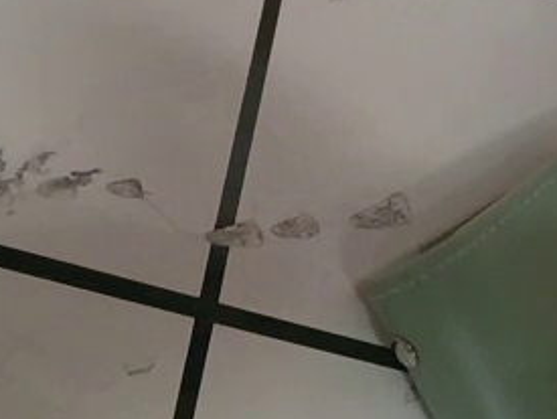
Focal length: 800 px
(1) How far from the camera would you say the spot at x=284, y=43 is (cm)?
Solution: 17
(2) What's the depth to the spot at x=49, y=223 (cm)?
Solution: 14
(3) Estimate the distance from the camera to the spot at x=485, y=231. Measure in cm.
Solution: 16
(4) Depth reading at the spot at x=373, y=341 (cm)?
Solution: 17
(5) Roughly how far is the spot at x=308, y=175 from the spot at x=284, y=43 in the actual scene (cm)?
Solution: 3
